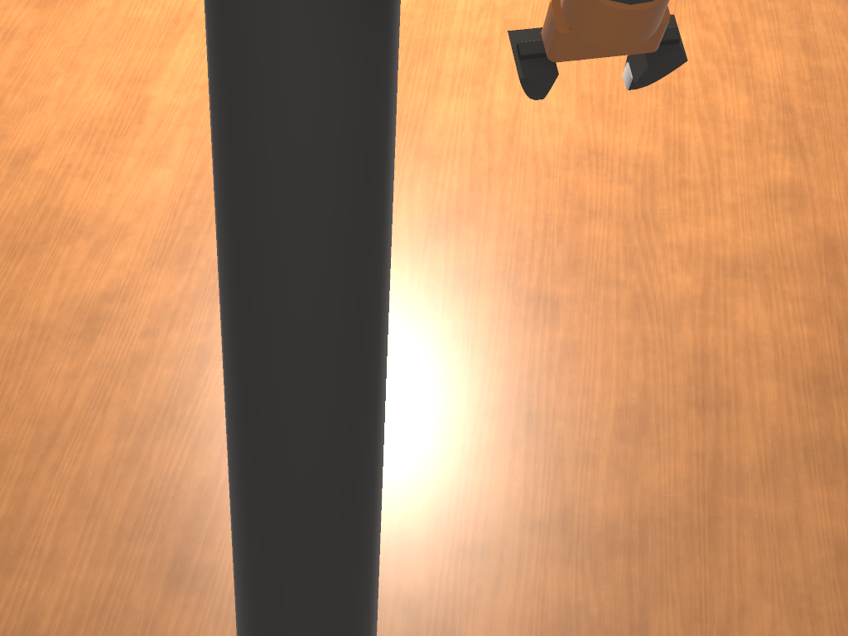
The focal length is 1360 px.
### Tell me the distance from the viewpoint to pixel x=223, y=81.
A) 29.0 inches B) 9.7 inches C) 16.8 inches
C)

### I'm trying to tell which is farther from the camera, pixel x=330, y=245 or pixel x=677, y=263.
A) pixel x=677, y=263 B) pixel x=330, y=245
A)

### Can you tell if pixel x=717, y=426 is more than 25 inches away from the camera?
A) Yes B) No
A)

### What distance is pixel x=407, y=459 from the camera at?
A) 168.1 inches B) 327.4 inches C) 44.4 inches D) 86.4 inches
C)

